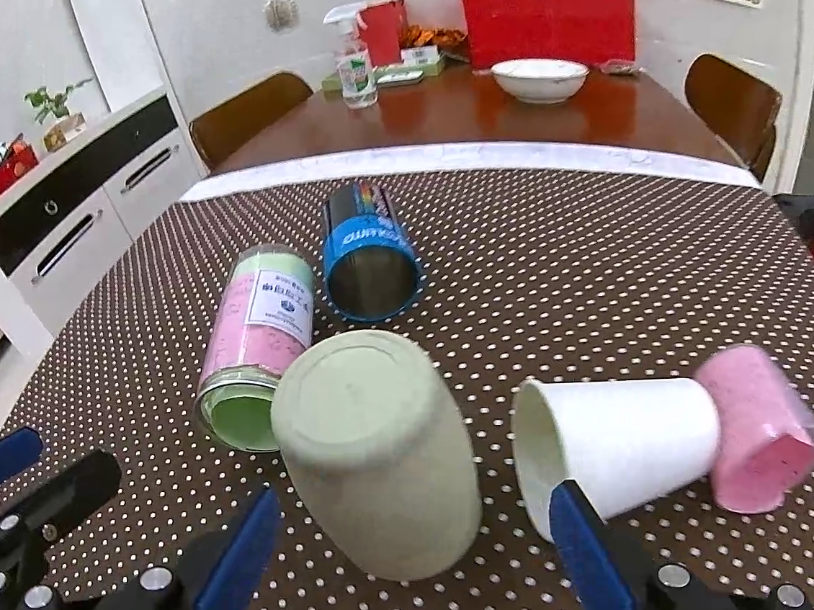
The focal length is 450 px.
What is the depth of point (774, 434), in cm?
14.8
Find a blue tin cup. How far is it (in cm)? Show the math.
Pixel: (369, 259)
Edges: (322, 275), (405, 233)
Span in the image = sqrt((405 - 322)**2 + (275 - 233)**2) = 93 px
Physical span ~ 6.4 cm
Distance from the camera = focal length * physical span / span in the image = 450 * 6.4 / 93 = 31.0 cm
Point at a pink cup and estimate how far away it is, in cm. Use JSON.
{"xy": [753, 429], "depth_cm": 15.7}
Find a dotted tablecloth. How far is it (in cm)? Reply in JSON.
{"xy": [556, 274], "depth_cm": 32.7}
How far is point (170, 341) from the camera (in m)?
0.36
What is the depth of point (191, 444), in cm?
27.8
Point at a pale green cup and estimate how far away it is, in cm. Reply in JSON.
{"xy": [375, 448], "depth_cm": 13.2}
